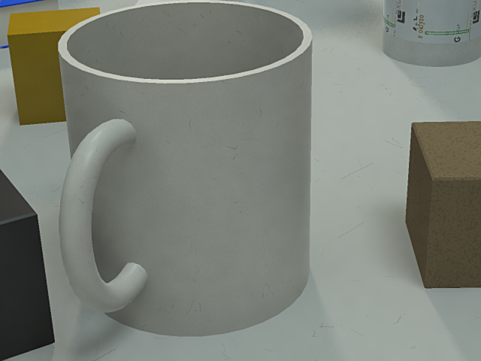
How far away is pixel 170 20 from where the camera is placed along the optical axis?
1.255 feet

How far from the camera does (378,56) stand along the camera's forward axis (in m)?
0.605

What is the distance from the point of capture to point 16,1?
63.2 cm

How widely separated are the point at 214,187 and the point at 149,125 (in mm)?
31

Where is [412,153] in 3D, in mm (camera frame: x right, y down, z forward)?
(71, -11, 393)

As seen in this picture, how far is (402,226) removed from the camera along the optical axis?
414 millimetres

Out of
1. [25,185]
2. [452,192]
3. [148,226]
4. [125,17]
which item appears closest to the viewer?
[148,226]

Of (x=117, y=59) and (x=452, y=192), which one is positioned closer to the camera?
(x=452, y=192)

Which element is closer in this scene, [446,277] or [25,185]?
[446,277]

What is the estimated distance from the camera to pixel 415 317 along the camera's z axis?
35.5 cm

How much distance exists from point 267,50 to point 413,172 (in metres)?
0.079

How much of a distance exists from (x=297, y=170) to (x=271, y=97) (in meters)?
0.036

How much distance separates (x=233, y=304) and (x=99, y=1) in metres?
0.434

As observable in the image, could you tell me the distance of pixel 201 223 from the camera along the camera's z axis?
0.326 meters

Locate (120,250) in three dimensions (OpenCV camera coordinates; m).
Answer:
(-0.043, 0.025, 0.339)

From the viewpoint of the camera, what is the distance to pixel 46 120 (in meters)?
0.522

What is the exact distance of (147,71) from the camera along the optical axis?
38.9 centimetres

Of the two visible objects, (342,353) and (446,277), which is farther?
(446,277)

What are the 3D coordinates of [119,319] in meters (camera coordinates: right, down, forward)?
(-0.045, 0.052, 0.355)

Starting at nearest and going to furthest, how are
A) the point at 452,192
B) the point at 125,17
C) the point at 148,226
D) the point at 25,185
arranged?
the point at 148,226, the point at 452,192, the point at 125,17, the point at 25,185

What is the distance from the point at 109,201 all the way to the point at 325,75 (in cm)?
27.3

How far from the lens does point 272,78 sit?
1.030ft

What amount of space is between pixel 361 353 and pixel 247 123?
92 millimetres
